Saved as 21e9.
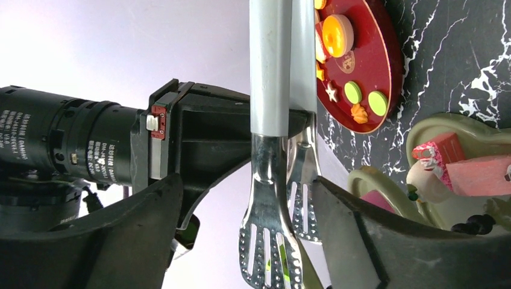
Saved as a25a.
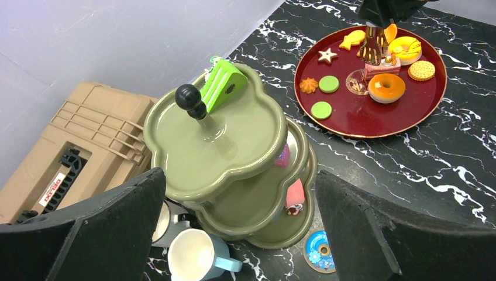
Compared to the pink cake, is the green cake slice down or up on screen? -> up
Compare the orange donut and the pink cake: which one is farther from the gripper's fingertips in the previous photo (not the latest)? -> the orange donut
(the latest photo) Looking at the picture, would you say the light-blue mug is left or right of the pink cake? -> left
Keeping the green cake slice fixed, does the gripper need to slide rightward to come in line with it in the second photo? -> no
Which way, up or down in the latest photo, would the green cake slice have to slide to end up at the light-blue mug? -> down
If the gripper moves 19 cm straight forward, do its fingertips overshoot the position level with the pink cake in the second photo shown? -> yes
